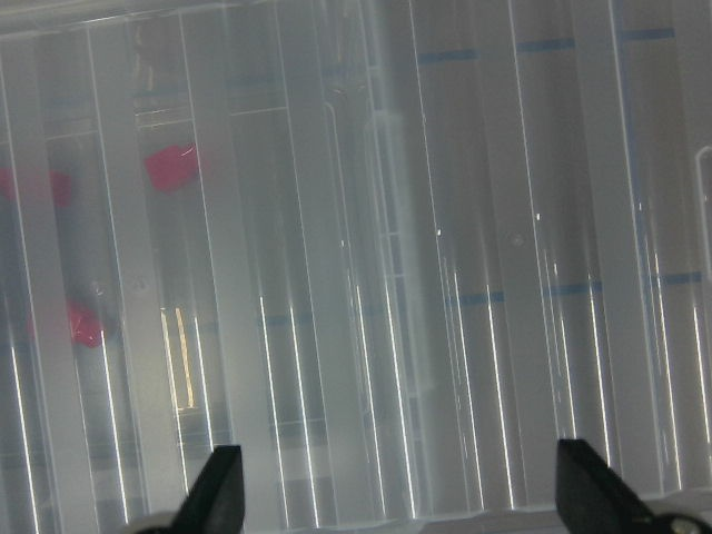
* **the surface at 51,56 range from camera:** 50.9 cm
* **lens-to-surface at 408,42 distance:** 50.5 cm
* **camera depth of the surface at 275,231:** 51.1 cm
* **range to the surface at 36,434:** 52.1 cm
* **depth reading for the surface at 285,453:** 51.7 cm
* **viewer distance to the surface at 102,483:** 52.1 cm
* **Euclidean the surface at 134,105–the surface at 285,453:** 37.6 cm
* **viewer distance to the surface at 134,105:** 50.9 cm
